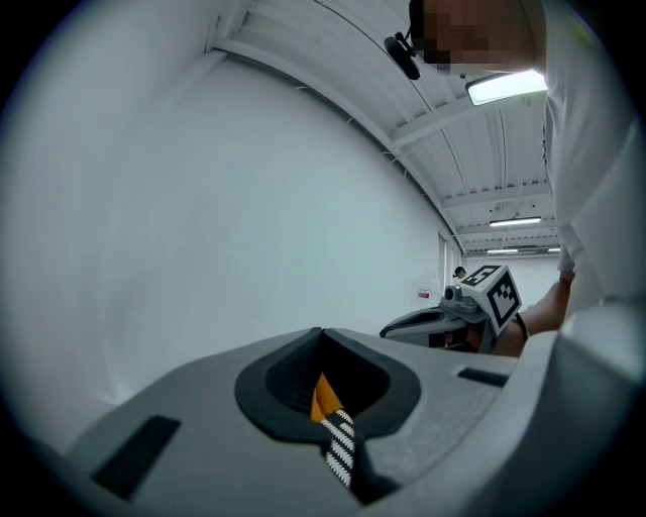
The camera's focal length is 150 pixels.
The point at (221, 193) has a depth from the camera of 26.6 in.
As for the point at (215, 185) and the point at (324, 200), the farther away is the point at (324, 200).
Between the point at (365, 285) and the point at (325, 283), the nearer to the camera turns out to be the point at (325, 283).
